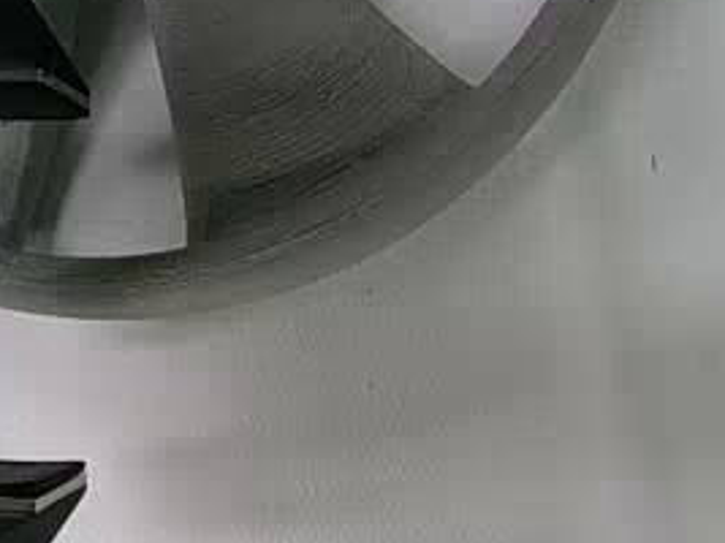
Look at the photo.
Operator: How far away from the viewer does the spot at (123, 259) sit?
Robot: 142 millimetres or so.
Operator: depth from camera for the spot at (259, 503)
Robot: It's about 179 millimetres away.
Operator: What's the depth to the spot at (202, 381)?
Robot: I'd say 183 millimetres.
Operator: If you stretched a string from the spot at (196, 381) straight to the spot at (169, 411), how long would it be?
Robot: Close to 13 millimetres.
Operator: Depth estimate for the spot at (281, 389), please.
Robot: It's roughly 181 millimetres from the lens.
